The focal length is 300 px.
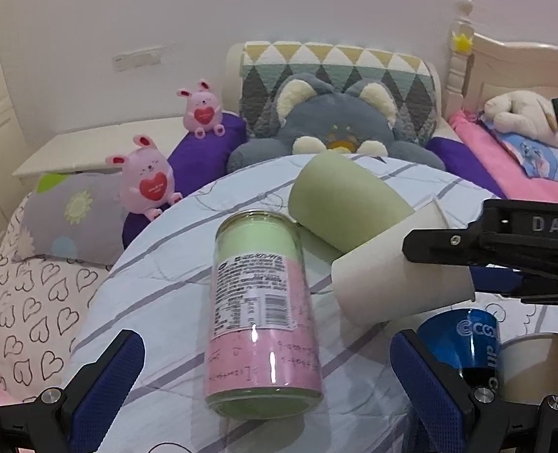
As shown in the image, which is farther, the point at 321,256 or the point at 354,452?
the point at 321,256

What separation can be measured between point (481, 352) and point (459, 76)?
1132 millimetres

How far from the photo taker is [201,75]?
101.8 centimetres

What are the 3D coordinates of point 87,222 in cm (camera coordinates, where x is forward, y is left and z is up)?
(75.8, 57.0, 2.2)

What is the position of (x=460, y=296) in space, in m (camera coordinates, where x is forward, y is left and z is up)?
(0.137, -0.099, -0.036)

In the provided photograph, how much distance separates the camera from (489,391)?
60 millimetres

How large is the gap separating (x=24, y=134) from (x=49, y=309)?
4.115 ft

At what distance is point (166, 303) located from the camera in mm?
217

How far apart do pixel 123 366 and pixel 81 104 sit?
1484 mm

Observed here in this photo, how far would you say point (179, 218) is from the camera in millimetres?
298

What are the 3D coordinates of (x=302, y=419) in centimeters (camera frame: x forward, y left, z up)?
(15.3, -1.5, -11.7)

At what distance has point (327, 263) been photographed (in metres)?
0.250

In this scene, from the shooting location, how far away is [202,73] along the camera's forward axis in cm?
101.3

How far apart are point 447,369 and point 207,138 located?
0.760 metres

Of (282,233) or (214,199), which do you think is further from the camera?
(214,199)

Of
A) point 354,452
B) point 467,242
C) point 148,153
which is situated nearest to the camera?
point 467,242

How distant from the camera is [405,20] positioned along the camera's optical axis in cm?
79.5

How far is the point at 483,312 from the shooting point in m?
0.146

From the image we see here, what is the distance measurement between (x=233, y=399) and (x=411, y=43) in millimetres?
1159

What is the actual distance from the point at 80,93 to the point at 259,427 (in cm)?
149.1

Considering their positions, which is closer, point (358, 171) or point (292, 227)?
point (292, 227)

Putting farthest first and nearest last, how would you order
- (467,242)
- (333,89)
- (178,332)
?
(333,89) → (178,332) → (467,242)

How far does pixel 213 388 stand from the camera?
4.92 inches
